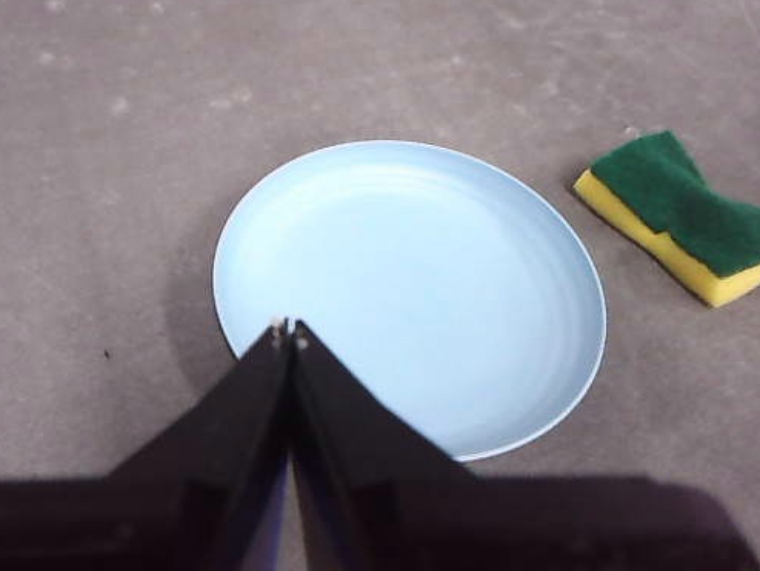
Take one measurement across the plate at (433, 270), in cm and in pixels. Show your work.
True size ≈ 20.6 cm
Opposite edges: (241, 202), (596, 369)
Size in pixels = √((596 − 241)² + (369 − 202)²) = 392 px
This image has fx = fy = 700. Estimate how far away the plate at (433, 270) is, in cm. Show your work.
Distance from the camera = focal length × true size ÷ size in pixels = 700 × 20.6 ÷ 392 = 36.8 cm
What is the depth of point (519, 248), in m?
0.41
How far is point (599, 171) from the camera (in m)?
0.43
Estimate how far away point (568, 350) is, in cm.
36.0
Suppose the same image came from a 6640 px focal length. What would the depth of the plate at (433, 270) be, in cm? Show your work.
Distance from the camera = focal length × true size ÷ size in pixels = 6640 × 20.6 ÷ 392 = 348.9 cm
